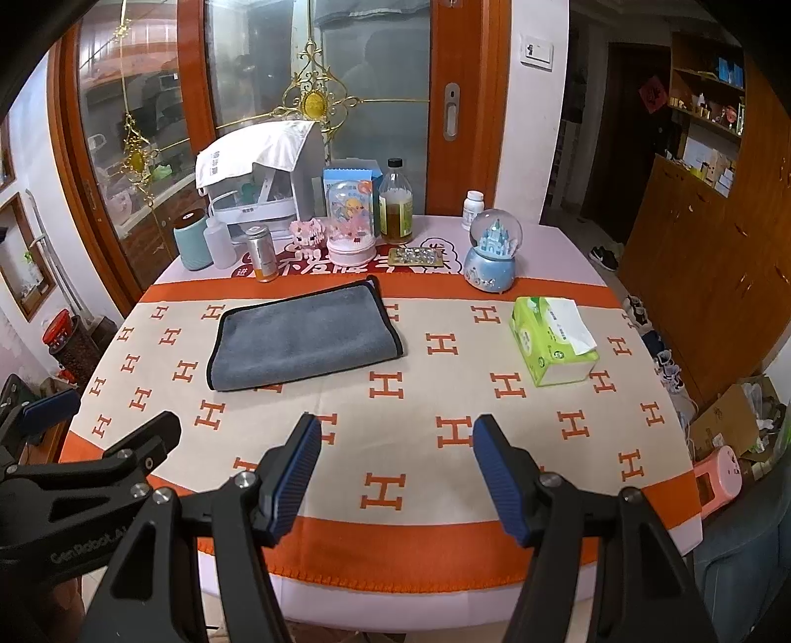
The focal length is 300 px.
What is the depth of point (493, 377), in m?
0.427
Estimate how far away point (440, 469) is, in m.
0.336
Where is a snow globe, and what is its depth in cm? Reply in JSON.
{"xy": [495, 231], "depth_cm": 49.8}
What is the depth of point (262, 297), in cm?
55.6
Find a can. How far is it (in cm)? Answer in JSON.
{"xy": [259, 237], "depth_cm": 52.6}
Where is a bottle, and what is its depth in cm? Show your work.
Pixel: (396, 190)
Endpoints: (379, 201), (413, 201)
Size in the image = 413 − 379 = 34 px
Physical size ≈ 7.2 cm
Distance = focal length × physical size ÷ size in the image = 300 × 7.2 ÷ 34 = 63.5 cm
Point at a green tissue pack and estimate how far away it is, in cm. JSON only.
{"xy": [556, 344], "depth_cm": 38.6}
